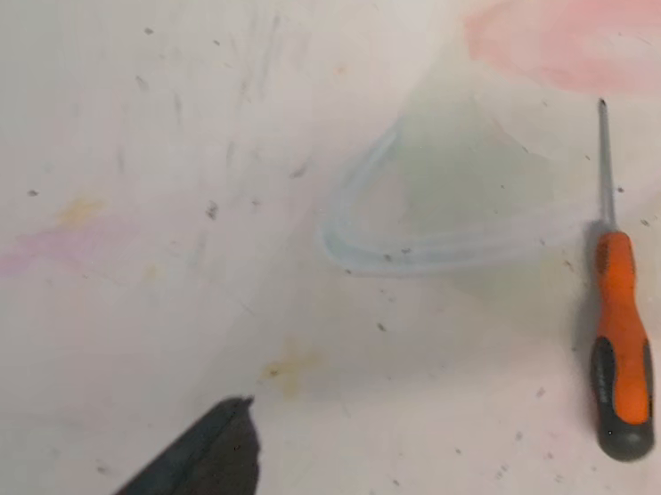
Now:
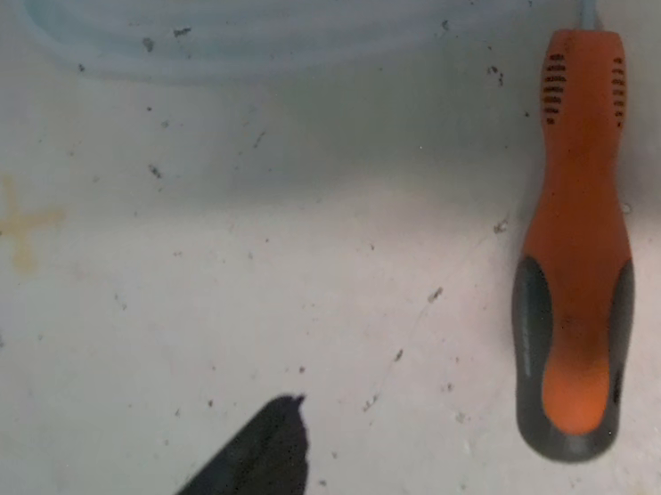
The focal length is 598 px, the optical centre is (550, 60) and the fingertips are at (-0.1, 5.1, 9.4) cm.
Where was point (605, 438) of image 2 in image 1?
[649, 435]
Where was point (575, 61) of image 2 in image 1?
[611, 245]
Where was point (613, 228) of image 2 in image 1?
[638, 320]
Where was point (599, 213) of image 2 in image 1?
[631, 312]
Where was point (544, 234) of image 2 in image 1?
[606, 323]
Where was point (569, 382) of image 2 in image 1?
[627, 392]
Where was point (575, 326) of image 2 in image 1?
[626, 363]
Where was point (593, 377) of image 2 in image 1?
[639, 390]
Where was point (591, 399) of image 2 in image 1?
[639, 402]
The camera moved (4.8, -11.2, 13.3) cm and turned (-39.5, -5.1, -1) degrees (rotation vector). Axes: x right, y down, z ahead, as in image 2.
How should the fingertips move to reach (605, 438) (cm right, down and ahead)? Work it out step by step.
Match in image 1: (649, 435)
Lens distortion: small
Without the rotation = (649, 435) rotated by (39.5, 5.1, 1) degrees = (685, -14)
Shift in y = -14 − 438 = -452 px
Pixels from centre = -14 − 60 = -74 px
Depth = (focal length × move down − pixels from centre × move ahead) / shift = (598 × (-11.2) − (-74) × 13.3) / (-452) = (-6697.6 − (-984.2)) / (-452) = -5713.4 / (-452) = 12.6 cm
Right of the camera ≈ 1.2 cm
Down from the camera ≈ 7.4 cm
Offset = (right, down, depth) − fingertips = (1.2, 7.4, 12.6) − (-0.1, 5.1, 9.4) = (1.3, 2.3, 3.2) cm
Between the fingers? no
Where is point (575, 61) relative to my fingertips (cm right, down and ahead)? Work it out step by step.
Match in image 1: (611, 245)
Lens distortion: small, but non-square pixels can throw off triangulation
Depth by eye ≈ 12.6 cm
Right of the camera = (x − centre x) × depth / focal length = (575 − 550) × 12.6 / 598 = 0.5 cm
Down from the camera = (y − centre y) × depth / focal length = (61 − 60) × 12.6 / 598 = 0.0 cm
Offset = (right, down, depth) − fingertips = (0.5, 0.0, 12.6) − (-0.1, 5.1, 9.4) = (0.6, -5.1, 3.2) cm
Between the fingers? no
